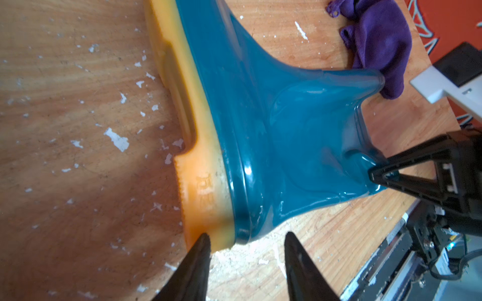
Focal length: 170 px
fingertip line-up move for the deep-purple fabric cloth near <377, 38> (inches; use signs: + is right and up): [+7.6, +4.2]
